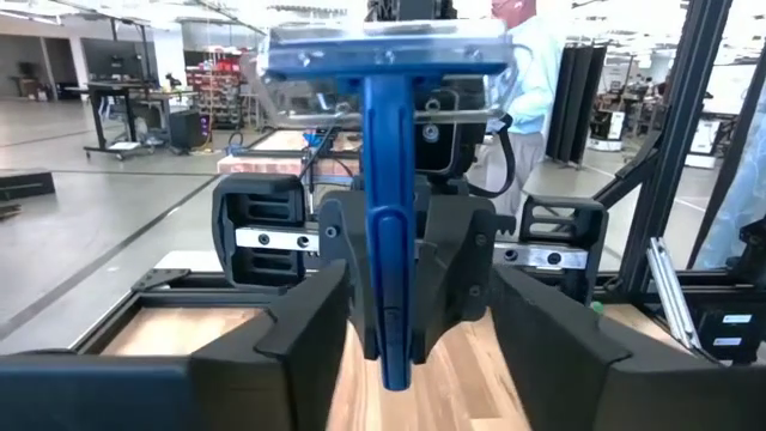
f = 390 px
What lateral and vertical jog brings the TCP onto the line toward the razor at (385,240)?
Left by 1.0 centimeters; up by 2.2 centimeters

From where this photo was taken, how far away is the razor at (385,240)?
About 8.5 centimeters

